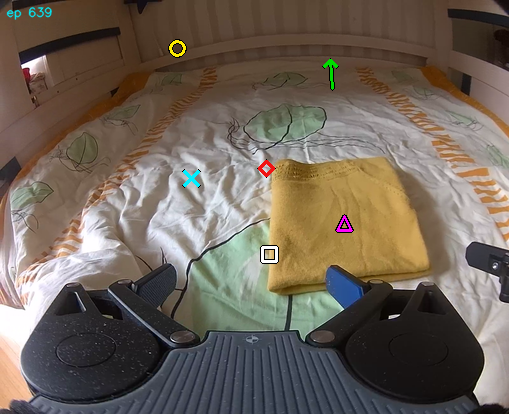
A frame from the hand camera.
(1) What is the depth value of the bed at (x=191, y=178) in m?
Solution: 0.441
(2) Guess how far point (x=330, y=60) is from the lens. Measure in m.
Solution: 1.037
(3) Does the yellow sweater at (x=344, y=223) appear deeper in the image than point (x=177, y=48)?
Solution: no
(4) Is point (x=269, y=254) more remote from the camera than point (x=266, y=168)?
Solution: no
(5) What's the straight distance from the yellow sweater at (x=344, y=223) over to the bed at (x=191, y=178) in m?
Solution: 0.294
